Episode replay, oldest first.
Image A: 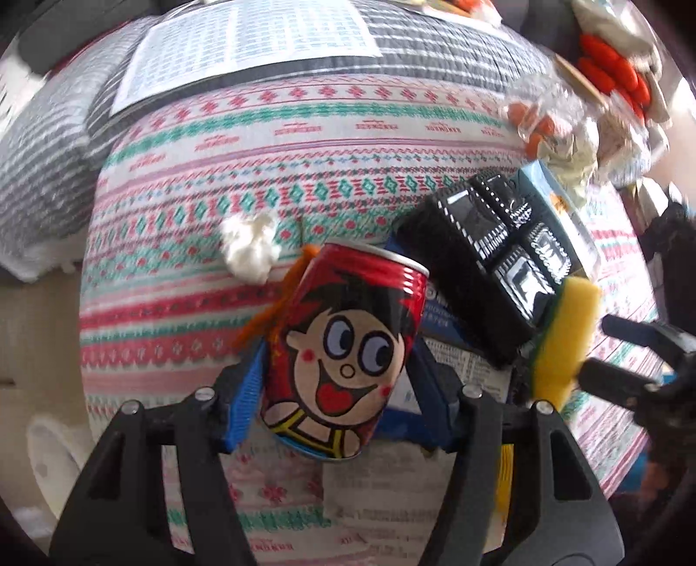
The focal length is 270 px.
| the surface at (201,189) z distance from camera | 0.18 m |
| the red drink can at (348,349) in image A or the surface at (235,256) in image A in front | the red drink can at (348,349) in image A |
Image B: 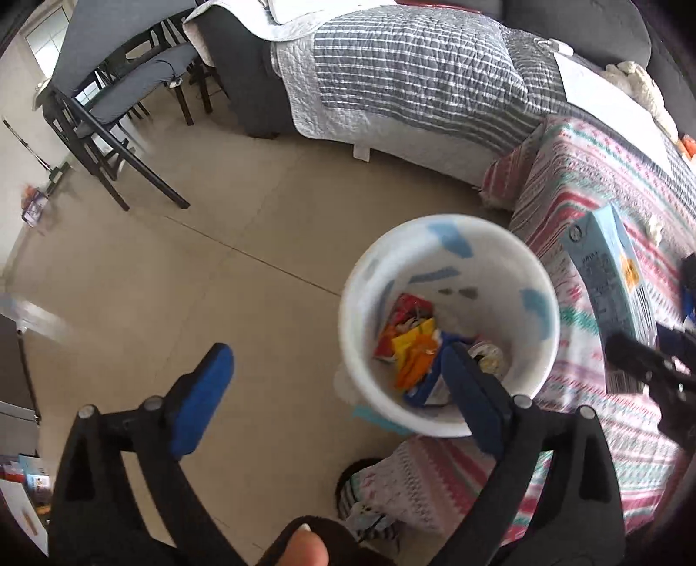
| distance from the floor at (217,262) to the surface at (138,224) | 0.45 m |
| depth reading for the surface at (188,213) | 0.71 m |
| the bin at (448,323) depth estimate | 0.31 m |
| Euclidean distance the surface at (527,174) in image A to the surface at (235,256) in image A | 0.23 m |
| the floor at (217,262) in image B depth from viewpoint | 0.61 m |
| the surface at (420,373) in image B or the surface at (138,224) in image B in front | the surface at (420,373) in image B |
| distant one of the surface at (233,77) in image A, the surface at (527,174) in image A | the surface at (233,77) in image A |
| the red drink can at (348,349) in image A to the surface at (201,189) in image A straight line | 0.16 m |
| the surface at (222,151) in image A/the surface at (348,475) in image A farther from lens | the surface at (222,151) in image A |
